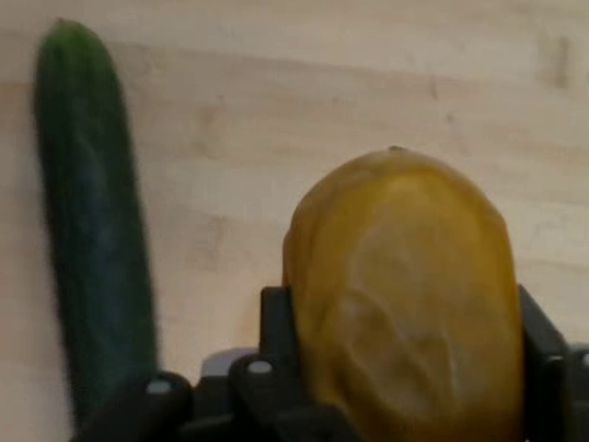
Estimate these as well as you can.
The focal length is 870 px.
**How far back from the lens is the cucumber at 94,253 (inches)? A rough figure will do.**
around 13 inches

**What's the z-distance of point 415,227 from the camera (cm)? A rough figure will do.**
around 16 centimeters

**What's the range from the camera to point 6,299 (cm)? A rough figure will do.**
around 36 centimeters

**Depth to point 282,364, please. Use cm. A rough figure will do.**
around 14 centimeters

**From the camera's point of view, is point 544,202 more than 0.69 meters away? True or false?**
false

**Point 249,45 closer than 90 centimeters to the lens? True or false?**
true

